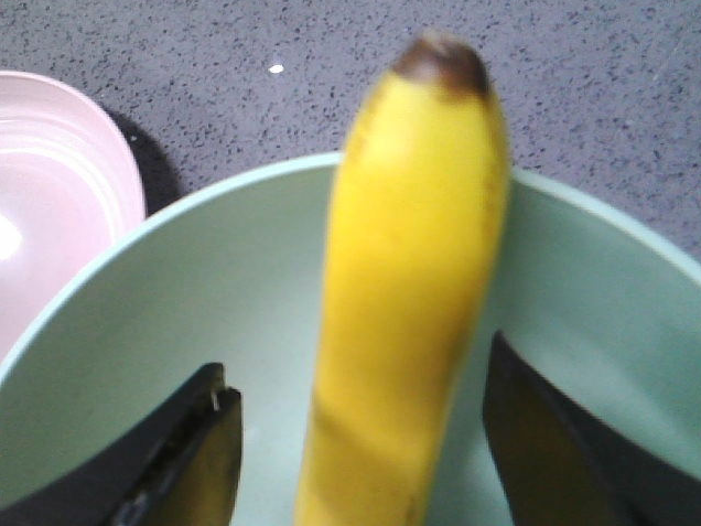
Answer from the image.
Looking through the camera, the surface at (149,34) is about 0.292 m away.
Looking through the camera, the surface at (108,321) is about 0.150 m away.
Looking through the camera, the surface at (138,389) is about 0.168 m away.
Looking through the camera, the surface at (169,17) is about 0.294 m away.
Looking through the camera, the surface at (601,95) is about 0.242 m away.
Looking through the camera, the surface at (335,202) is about 0.119 m away.
